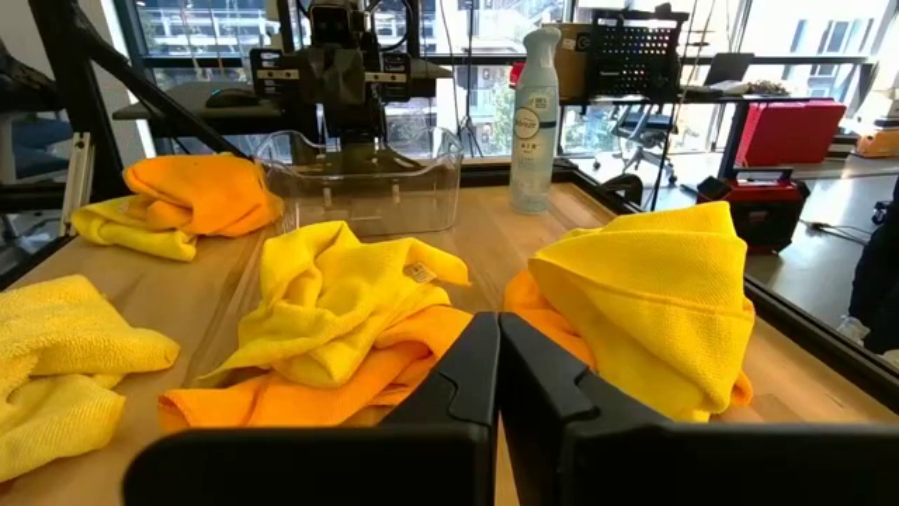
Which way should the camera pan to push the cloth seen at (x=70, y=345) further from the centre of the view, left or right?
(A) right
(B) left
A
If the camera pans left, will the cloth seen at (x=70, y=345) drift toward the middle of the frame?
(A) yes
(B) no
A
